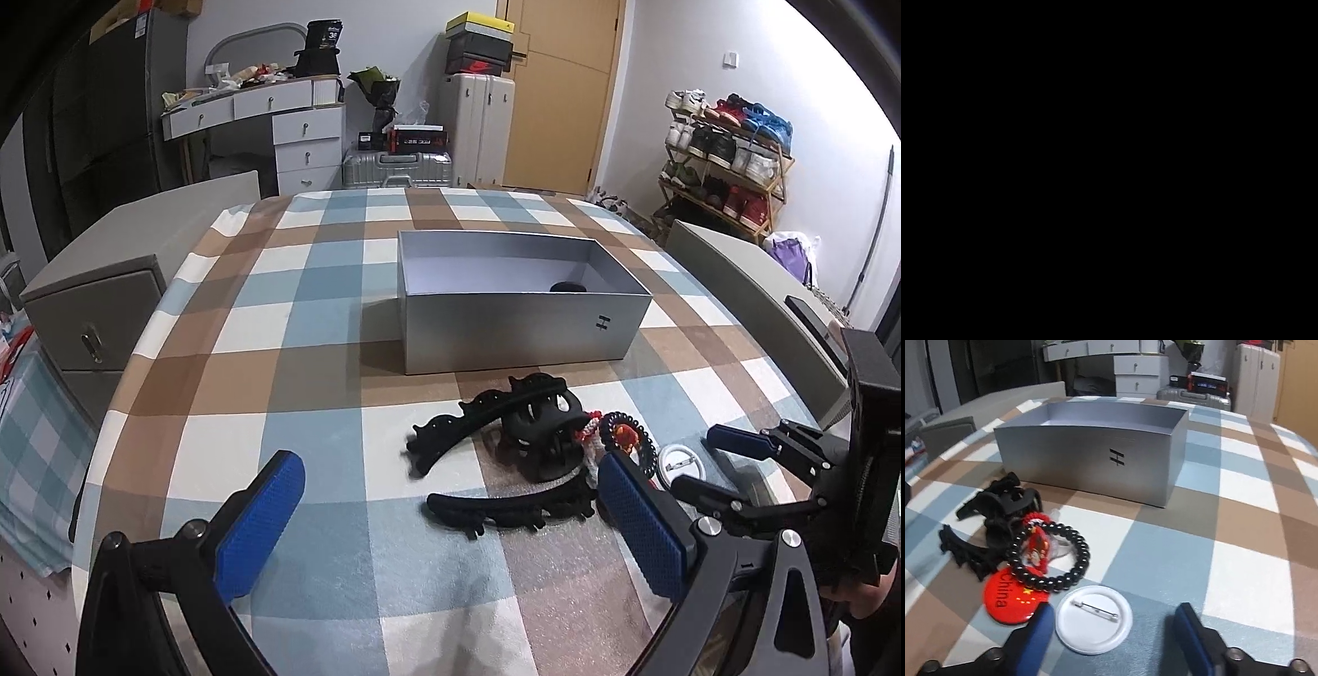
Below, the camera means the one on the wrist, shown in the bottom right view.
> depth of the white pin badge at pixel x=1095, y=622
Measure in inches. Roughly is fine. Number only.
5
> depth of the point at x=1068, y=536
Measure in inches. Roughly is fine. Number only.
6
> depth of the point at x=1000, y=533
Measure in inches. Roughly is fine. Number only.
6
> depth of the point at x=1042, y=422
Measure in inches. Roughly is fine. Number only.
11
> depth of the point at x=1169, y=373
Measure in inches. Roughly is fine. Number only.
70
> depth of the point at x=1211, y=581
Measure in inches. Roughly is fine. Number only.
5
